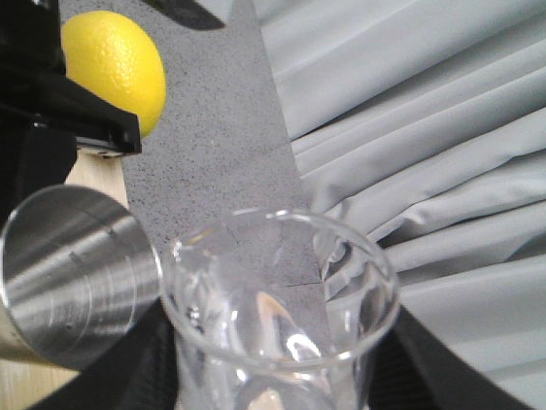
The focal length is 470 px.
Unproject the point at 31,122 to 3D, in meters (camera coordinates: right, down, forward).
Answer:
(-0.074, -0.025, 0.149)

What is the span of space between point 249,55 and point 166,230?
1.145 ft

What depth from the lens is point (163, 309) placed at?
4.08 inches

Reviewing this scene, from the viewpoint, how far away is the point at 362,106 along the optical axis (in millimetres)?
652

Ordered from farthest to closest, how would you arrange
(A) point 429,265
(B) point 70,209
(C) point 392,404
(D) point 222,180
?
1. (A) point 429,265
2. (D) point 222,180
3. (B) point 70,209
4. (C) point 392,404

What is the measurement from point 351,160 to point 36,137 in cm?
49.8

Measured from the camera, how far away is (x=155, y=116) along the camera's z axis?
0.308 meters

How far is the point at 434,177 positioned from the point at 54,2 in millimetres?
475

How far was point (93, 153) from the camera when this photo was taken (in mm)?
209

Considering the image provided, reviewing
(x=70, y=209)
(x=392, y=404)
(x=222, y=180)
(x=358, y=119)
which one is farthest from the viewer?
(x=358, y=119)

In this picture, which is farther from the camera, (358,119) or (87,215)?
(358,119)

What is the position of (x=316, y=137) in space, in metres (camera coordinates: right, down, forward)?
(0.061, -0.095, 0.665)

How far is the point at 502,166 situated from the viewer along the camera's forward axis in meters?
0.522

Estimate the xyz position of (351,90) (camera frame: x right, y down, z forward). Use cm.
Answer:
(10.5, -15.3, 63.5)

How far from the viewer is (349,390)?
9.2 centimetres

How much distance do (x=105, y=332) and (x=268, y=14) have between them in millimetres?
685

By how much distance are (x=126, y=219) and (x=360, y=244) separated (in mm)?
64

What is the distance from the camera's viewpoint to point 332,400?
3.64 inches

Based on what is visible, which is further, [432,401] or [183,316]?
[183,316]

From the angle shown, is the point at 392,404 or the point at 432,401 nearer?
the point at 432,401

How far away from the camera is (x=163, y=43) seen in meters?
0.476

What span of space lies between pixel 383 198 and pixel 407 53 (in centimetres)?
18.6

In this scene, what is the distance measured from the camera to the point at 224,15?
5.74 inches
